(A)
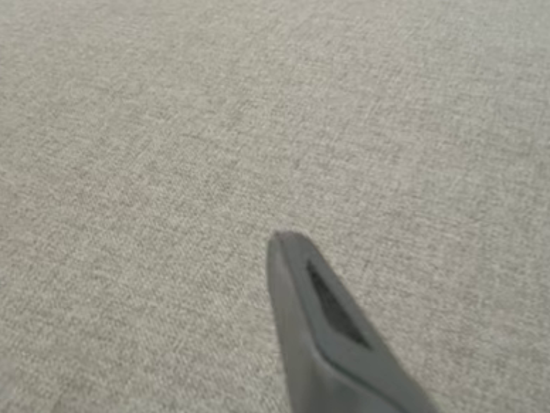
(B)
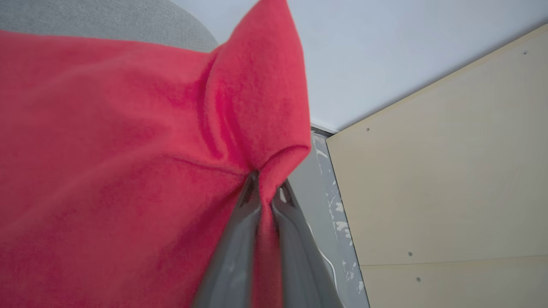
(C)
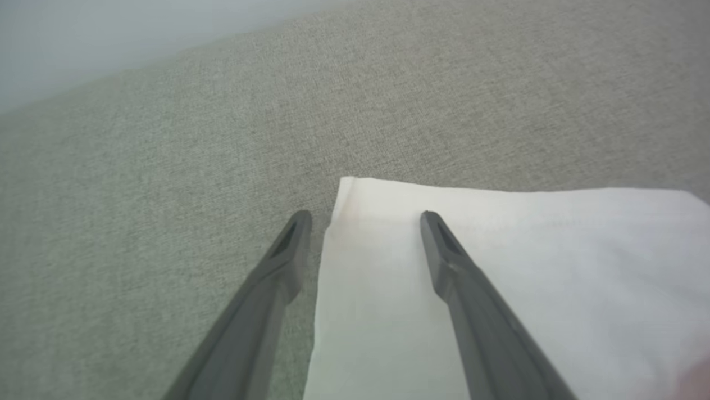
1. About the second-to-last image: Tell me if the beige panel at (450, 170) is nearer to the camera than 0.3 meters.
No
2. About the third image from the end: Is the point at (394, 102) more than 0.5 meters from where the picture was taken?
No
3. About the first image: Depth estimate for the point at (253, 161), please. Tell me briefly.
About 0.197 meters.
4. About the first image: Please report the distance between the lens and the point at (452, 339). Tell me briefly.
Somewhere near 0.152 meters.
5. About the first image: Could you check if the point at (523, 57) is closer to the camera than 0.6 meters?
Yes
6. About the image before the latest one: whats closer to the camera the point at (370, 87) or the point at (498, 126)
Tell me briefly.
It's the point at (498, 126).
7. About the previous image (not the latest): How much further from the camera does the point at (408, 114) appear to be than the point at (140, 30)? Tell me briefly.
The point at (408, 114) is 0.377 meters farther back.
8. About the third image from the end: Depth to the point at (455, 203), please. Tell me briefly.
Depth: 0.185 meters.
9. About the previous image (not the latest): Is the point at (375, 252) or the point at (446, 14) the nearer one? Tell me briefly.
Closer: the point at (446, 14)
